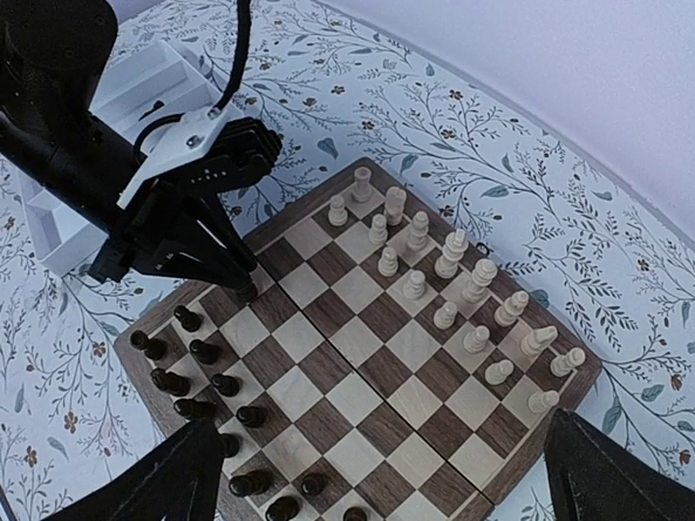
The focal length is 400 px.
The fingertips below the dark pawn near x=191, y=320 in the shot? Yes.
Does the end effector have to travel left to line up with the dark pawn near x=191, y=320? Yes
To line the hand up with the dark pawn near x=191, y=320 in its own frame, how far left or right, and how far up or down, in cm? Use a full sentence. To center the dark pawn near x=191, y=320 on the tool axis, the gripper moves 14.0 cm left and 8.5 cm down.
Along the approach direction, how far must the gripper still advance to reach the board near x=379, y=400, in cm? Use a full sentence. Moving straight along its axis, the tool tip reaches the level of the board near x=379, y=400 after 12.7 cm.
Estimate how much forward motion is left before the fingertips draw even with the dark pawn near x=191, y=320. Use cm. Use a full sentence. In the pointing direction, the distance still to close between the jaws and the dark pawn near x=191, y=320 is 16.0 cm.
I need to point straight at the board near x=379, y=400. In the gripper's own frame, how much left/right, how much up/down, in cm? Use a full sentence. The sideways and vertical offset from the gripper's axis to the board near x=379, y=400 is 0.1 cm right and 12.6 cm down.
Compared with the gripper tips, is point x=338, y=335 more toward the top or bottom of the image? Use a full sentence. Point x=338, y=335 is nearer the top of the image than the gripper tips.
